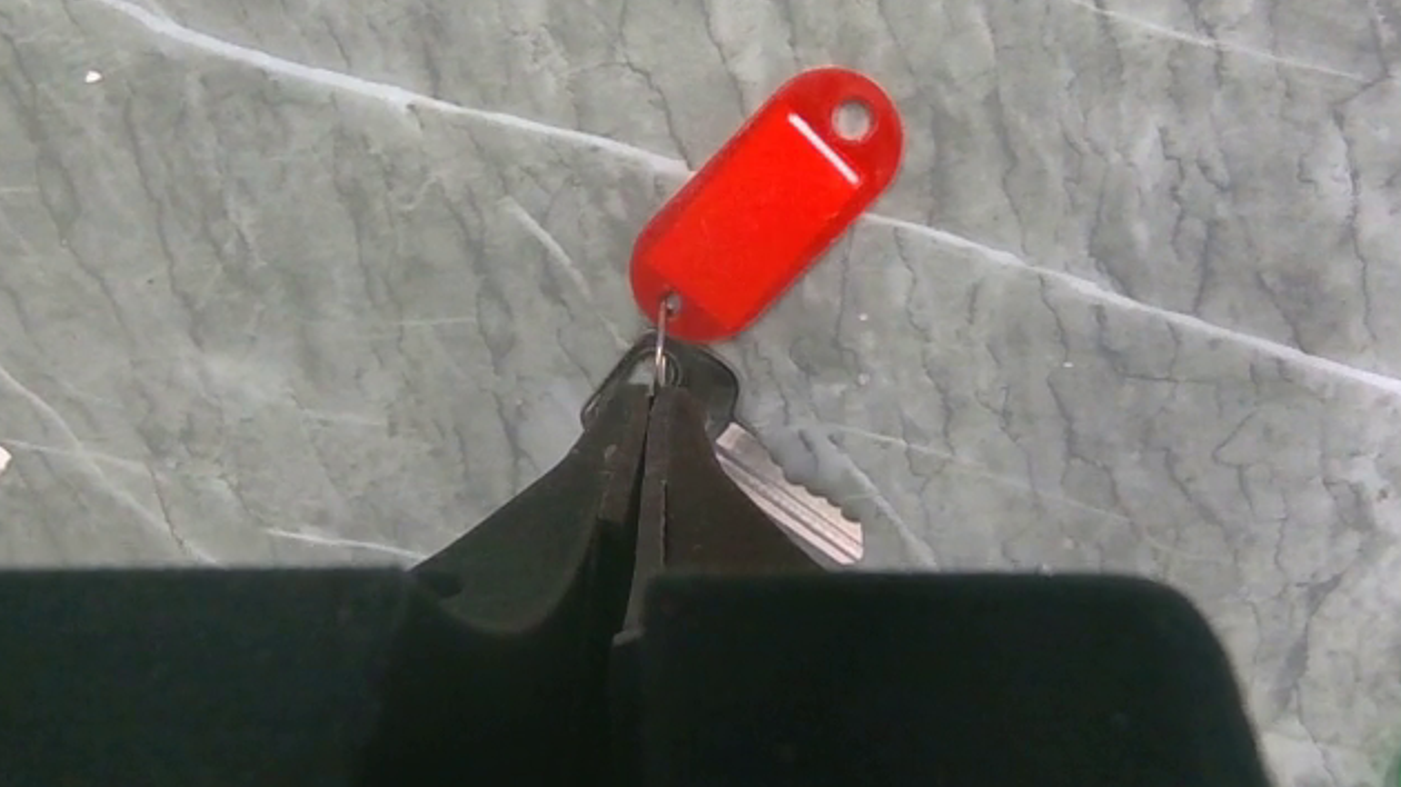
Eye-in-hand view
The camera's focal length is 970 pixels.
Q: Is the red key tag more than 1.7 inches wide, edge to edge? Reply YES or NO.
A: NO
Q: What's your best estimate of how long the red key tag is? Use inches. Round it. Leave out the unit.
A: 2
